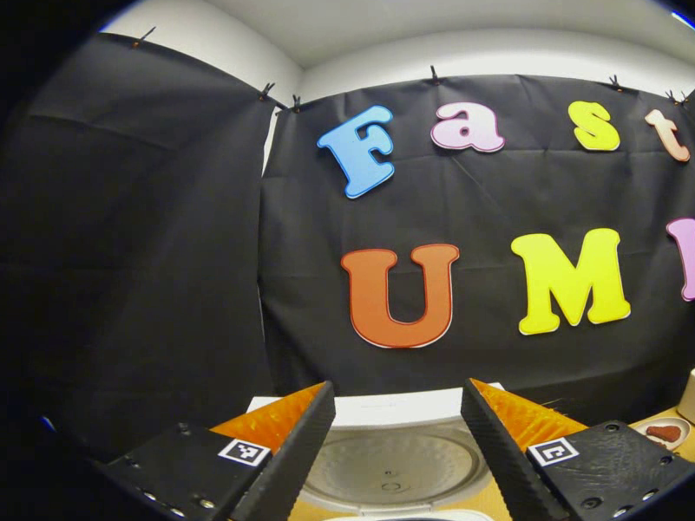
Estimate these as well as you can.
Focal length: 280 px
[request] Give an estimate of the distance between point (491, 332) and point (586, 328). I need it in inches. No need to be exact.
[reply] 10
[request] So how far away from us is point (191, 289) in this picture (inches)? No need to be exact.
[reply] 24
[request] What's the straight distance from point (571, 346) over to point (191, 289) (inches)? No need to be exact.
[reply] 37
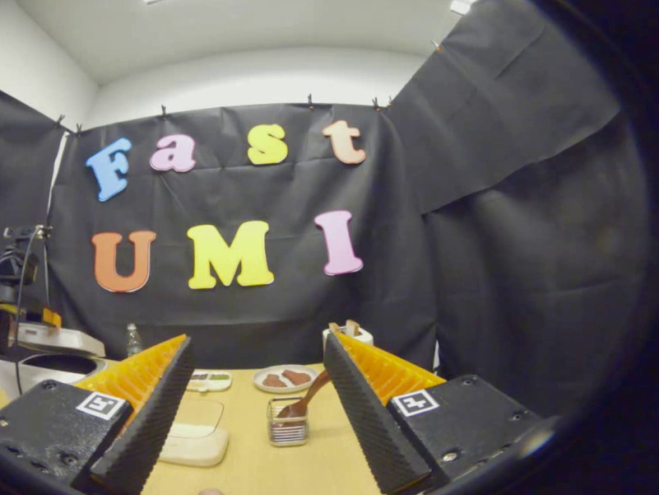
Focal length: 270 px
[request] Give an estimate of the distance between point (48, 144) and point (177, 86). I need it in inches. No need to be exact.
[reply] 56
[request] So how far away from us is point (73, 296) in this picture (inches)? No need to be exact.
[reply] 29
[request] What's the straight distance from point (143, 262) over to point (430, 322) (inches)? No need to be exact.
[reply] 54
